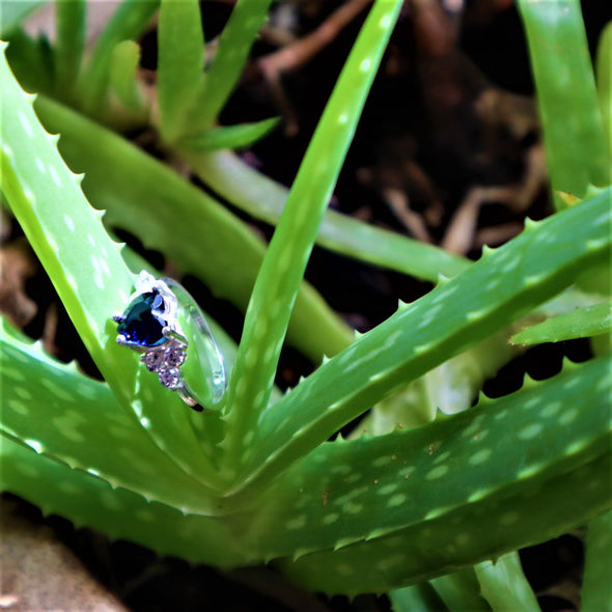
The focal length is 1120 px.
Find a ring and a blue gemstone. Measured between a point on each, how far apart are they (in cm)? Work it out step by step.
Ring: at (171, 339), depth ≈ 15.3 cm
Blue gemstone: at (142, 322), depth ≈ 15.1 cm
Difference across the image ≈ 0.4 cm
Depth difference = 15.3 - 15.1 = 0.2 cm
Total distance = sqrt(difference across the image^2 + depth difference^2) = sqrt(0.4^2 + 0.2^2) = 0.4 cm
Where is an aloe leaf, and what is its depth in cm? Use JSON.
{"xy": [183, 224], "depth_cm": 22.5}
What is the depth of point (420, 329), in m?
0.144
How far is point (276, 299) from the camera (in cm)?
14.9
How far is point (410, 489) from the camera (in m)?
0.155
